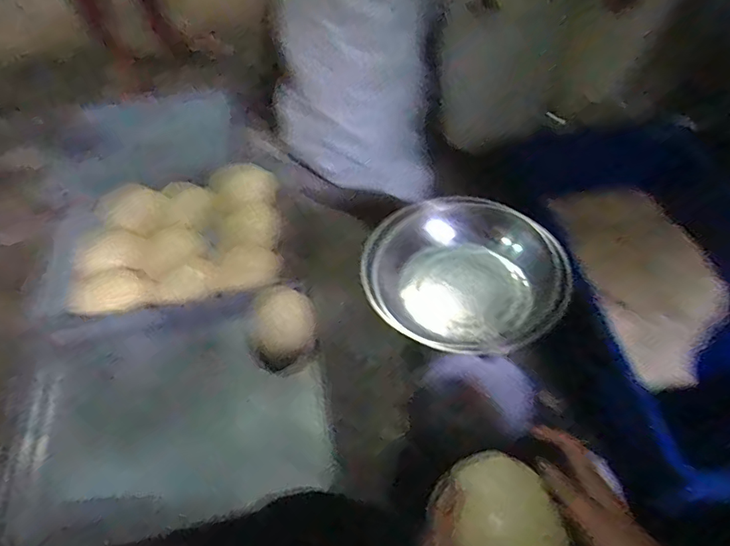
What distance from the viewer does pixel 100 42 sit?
60.05 inches

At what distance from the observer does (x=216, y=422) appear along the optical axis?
849 millimetres

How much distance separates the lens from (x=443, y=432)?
745mm

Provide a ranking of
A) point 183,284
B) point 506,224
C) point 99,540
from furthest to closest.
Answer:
point 183,284 > point 99,540 > point 506,224

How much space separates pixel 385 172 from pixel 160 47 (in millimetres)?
886

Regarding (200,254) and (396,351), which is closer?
(396,351)

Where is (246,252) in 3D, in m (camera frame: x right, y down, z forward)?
(-0.242, -0.043, 1.020)

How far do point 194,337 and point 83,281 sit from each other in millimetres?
293

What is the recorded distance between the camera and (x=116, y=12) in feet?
4.788

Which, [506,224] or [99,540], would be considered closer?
[506,224]

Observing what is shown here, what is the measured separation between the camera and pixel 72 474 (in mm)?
800

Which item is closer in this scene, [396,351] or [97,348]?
[396,351]

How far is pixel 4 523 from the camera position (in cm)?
73.9

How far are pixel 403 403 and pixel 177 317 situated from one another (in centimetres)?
47.2

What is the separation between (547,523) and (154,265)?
88.9 centimetres

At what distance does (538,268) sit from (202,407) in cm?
59.9

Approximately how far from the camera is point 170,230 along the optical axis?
3.707 ft

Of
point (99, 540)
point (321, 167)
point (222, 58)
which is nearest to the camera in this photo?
point (99, 540)

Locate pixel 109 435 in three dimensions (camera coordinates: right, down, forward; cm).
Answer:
(-42.6, 27.2, 84.0)

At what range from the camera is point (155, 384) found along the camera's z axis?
88.6 centimetres

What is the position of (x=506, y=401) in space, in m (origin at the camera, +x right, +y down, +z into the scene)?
(0.199, 0.182, 0.712)

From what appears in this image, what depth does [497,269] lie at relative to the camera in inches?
26.44

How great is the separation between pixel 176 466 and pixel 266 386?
186mm
